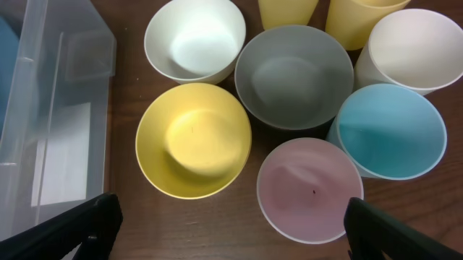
(1) Wiping the photo from its left edge toward its right edge, which gets reached sooner, the white cup located at <195, 35> or the light blue cup located at <388, 132>?
a. the light blue cup
b. the white cup
Solution: b. the white cup
(2) Would the pink cup located at <309, 180> be on the right or left hand side of a person facing the camera head-on?
a. left
b. right
Solution: a. left
(3) If every pixel's y is replaced by the image height minus y, which side of the pink cup located at <309, 180> does the white cup located at <195, 35> land on, right or left?
a. left
b. right
Solution: a. left
(4) In image coordinates where y increases downward, which object has the bigger y value: the white cup located at <195, 35> or the pink cup located at <309, 180>?
a. the white cup
b. the pink cup
Solution: b. the pink cup
(5) Scanning this photo from top to bottom, which do you reach first, the light blue cup located at <388, 132> or the white cup located at <195, 35>?
a. the white cup
b. the light blue cup
Solution: a. the white cup
